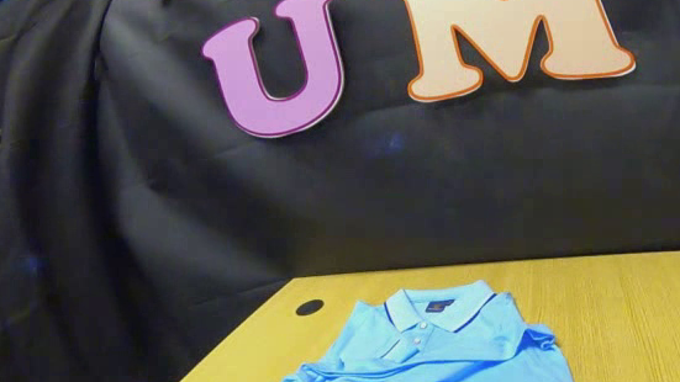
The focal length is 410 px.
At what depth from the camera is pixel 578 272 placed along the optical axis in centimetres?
50.2

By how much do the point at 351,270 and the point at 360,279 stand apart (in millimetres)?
39

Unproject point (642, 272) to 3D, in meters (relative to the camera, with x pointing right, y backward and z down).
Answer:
(0.429, -0.434, 0.112)

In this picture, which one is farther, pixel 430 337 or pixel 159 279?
pixel 159 279

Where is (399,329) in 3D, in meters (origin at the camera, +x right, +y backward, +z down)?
(0.079, -0.516, 0.219)

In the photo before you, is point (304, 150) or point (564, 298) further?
point (304, 150)

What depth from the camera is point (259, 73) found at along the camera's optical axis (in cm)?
71.0

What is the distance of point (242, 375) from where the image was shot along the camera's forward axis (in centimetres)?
51.5

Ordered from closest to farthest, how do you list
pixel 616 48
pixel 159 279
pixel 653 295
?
pixel 653 295 → pixel 616 48 → pixel 159 279

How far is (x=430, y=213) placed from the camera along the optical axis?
669 mm

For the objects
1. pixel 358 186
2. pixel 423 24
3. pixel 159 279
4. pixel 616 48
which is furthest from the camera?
pixel 159 279

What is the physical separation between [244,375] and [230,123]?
0.51m

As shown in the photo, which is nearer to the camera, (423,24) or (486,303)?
(486,303)

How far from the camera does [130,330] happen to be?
85.4 cm

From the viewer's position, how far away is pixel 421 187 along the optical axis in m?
0.66

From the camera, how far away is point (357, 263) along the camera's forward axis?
0.76 metres

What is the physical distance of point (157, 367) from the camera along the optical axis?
0.88m

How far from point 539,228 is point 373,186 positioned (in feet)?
0.98

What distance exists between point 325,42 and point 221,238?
0.48 metres

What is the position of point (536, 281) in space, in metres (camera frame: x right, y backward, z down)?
(0.289, -0.517, 0.146)

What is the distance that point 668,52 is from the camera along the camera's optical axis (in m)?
0.43

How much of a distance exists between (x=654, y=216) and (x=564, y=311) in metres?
0.28

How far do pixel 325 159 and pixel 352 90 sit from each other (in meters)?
0.15
